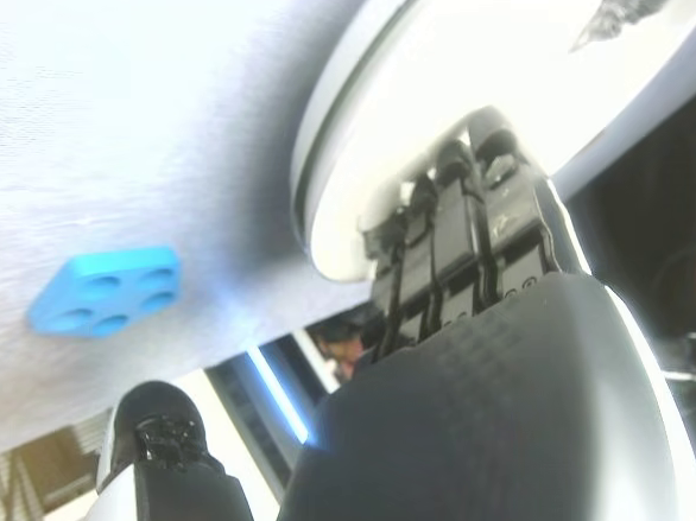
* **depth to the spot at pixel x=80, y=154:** 107 millimeters
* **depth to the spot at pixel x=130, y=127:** 108 millimeters
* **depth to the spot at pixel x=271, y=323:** 317 millimeters
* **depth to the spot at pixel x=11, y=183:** 103 millimeters
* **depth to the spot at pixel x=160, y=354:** 241 millimeters
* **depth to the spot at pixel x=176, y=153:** 123 millimeters
